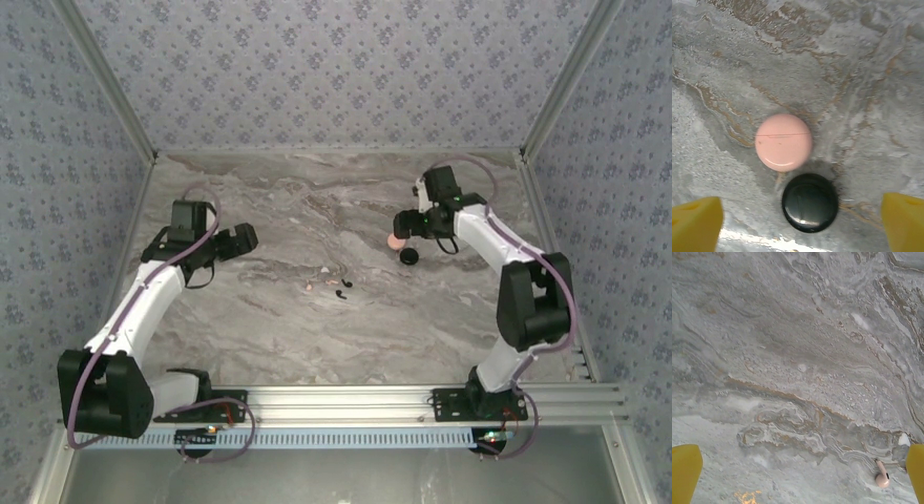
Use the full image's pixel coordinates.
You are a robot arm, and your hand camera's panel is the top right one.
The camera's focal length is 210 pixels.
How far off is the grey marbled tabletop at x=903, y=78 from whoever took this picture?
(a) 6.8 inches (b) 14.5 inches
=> (a) 6.8 inches
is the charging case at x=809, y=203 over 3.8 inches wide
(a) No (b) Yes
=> (a) No
